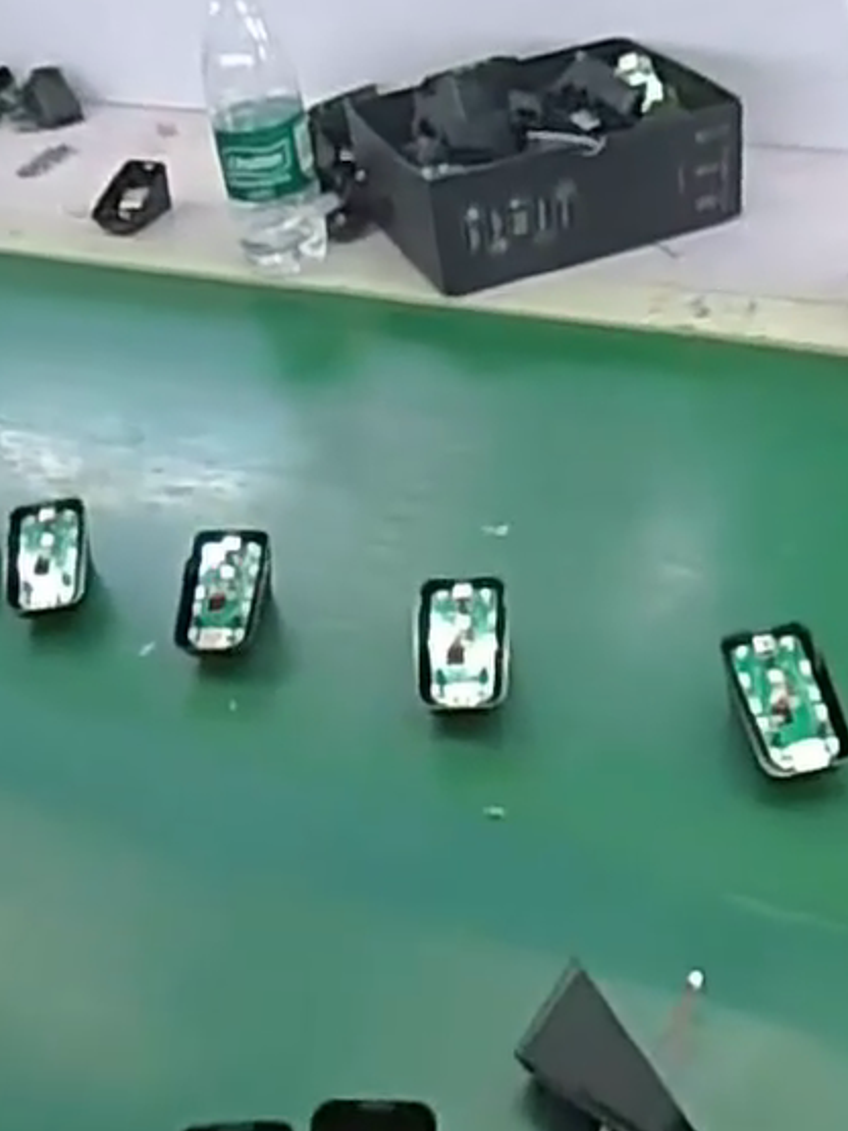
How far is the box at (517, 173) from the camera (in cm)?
99.8
